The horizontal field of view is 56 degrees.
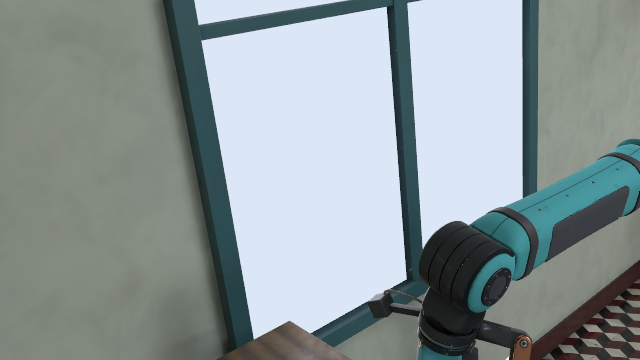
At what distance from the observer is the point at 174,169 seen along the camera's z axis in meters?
1.270

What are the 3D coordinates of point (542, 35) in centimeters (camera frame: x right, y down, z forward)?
(75.6, -49.1, 203.8)

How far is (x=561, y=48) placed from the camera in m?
2.128

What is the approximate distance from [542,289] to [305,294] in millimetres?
1237

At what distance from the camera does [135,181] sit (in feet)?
4.005

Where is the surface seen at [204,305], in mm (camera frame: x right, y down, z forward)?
(-267, 290, 1384)

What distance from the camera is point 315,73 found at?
1.443 meters

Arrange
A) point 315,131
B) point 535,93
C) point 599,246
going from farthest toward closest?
point 599,246 > point 535,93 > point 315,131

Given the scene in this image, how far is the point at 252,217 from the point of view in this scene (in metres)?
1.407

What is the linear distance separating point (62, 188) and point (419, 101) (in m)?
0.981

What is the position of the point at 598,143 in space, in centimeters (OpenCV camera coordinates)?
(113.2, -14.8, 243.8)

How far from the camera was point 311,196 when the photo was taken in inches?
59.43

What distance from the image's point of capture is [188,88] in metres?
1.212

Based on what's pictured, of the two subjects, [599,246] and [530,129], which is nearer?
[530,129]

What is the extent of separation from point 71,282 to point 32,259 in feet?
0.299

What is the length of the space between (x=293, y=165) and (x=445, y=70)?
0.587 m

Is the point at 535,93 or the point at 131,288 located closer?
the point at 131,288

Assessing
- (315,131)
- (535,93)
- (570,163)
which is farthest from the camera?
(570,163)

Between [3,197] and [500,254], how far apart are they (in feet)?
2.862

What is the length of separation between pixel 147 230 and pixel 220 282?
0.220 metres

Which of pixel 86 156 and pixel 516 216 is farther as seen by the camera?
pixel 86 156

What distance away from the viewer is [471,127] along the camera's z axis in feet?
6.130

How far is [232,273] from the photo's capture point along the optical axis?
1.367 metres
